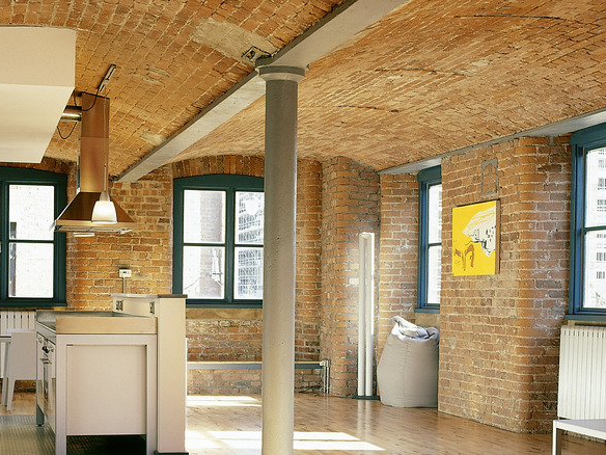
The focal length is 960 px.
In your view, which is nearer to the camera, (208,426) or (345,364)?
(208,426)

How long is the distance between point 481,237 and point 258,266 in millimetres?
4325

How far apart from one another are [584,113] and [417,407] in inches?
176

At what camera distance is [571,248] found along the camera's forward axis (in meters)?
9.08

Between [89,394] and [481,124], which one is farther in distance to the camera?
[481,124]

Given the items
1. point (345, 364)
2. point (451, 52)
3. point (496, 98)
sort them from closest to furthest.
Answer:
point (451, 52) < point (496, 98) < point (345, 364)

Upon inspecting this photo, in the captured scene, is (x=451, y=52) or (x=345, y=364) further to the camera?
(x=345, y=364)

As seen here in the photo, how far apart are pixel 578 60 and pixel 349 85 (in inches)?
78.1

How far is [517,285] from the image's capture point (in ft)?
29.8

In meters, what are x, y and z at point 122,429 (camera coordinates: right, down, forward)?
(-1.41, 1.58, 7.44)

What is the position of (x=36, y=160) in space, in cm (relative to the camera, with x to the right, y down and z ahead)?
(-288, -72, 1026)

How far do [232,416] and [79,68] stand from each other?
4.10 meters

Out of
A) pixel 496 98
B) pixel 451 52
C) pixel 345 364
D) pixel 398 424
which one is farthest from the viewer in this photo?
pixel 345 364

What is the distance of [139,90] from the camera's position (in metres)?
8.65

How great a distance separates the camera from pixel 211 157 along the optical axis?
43.0 ft

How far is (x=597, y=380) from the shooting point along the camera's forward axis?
830 centimetres

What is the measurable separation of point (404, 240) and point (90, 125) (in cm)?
479

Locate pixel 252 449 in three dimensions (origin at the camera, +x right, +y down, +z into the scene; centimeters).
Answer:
(-42, 187, 804)

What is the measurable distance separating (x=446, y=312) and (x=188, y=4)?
5603 mm

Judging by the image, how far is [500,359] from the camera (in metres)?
9.34

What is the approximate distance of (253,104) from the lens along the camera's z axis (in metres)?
8.96

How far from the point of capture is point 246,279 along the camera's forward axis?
13.2 meters

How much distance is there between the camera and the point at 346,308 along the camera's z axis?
12425mm
